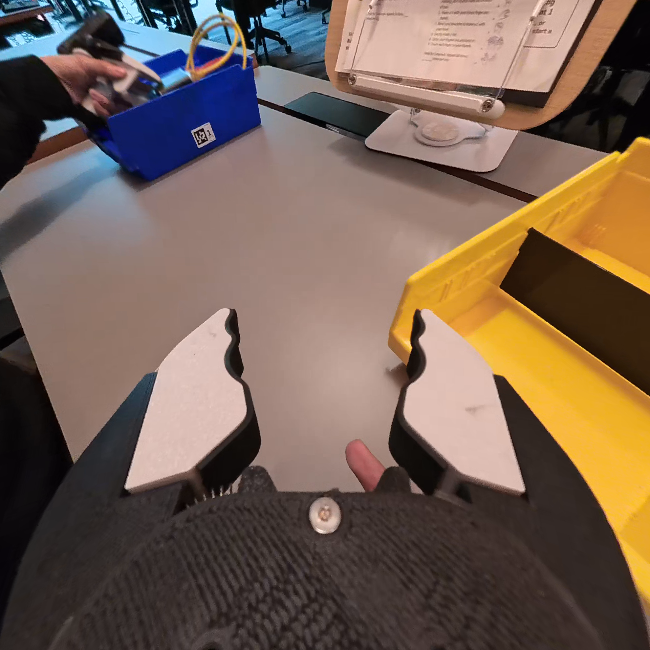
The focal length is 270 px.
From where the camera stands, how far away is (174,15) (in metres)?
3.31

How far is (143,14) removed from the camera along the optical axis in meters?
3.41

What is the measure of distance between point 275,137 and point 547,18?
1.393 feet

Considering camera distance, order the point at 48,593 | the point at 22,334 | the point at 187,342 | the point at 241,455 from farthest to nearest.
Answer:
the point at 22,334, the point at 187,342, the point at 241,455, the point at 48,593

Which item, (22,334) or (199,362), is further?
(22,334)

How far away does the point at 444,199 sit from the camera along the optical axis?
393 mm

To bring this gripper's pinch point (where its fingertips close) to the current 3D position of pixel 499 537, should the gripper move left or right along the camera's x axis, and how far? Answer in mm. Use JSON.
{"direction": "right", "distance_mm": 30}

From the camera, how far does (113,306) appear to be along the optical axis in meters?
0.34

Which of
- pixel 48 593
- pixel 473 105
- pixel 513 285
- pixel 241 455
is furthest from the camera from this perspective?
pixel 473 105

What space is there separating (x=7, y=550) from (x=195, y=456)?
296 mm

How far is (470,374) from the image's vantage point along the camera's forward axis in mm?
86

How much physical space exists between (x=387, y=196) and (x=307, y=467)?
0.38m

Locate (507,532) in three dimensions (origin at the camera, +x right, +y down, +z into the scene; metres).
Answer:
(0.034, 0.039, 0.051)

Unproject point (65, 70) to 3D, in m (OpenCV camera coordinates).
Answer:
(-0.399, -0.392, 0.420)

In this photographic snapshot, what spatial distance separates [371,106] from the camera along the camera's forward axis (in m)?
0.57

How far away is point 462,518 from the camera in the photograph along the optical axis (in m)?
0.05

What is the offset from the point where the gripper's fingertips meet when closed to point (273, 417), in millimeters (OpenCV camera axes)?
(-48, 94, 108)

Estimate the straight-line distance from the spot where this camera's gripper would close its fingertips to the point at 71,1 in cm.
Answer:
636.9

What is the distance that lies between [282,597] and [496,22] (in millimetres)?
484

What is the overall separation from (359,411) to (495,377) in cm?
17.5

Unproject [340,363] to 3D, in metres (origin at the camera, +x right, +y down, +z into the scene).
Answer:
(0.015, 0.039, 0.274)

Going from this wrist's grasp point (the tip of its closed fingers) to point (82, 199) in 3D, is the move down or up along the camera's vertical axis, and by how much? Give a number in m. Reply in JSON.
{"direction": "up", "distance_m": 0.217}

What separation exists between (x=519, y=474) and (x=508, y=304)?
27.6 cm

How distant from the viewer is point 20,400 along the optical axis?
28.3 centimetres

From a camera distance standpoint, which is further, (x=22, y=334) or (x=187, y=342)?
(x=22, y=334)

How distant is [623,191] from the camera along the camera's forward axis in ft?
0.90
